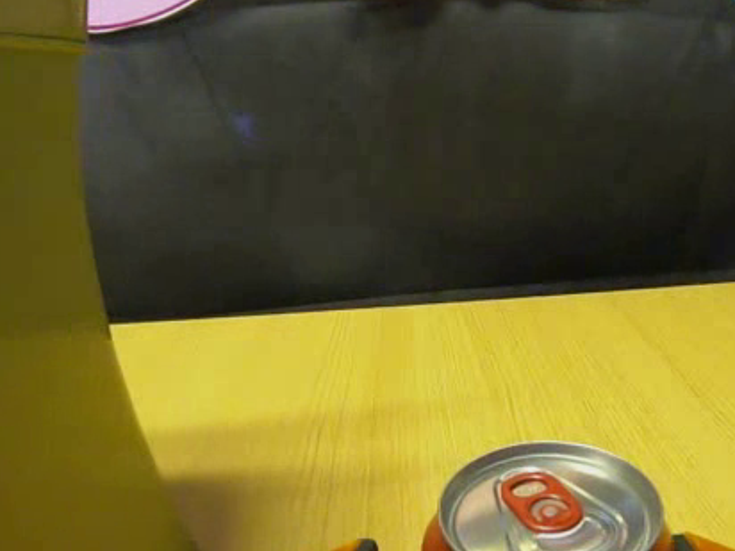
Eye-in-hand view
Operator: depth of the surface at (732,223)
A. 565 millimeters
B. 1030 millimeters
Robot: A
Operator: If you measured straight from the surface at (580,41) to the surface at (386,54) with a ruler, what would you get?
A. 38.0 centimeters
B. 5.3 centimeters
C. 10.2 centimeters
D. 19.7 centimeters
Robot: D
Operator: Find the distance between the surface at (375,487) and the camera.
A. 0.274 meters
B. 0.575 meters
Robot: A
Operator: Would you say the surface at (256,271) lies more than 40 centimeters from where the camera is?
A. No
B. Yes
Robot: B
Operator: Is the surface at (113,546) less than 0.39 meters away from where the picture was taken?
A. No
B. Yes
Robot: B
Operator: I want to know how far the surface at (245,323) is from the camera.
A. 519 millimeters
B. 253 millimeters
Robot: A
